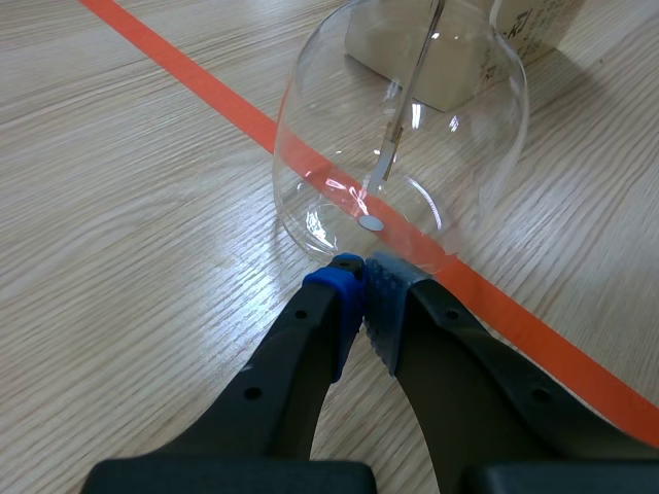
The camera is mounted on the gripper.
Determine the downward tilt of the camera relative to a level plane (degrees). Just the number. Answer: 52
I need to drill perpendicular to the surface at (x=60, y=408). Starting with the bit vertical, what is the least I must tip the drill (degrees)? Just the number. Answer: 0
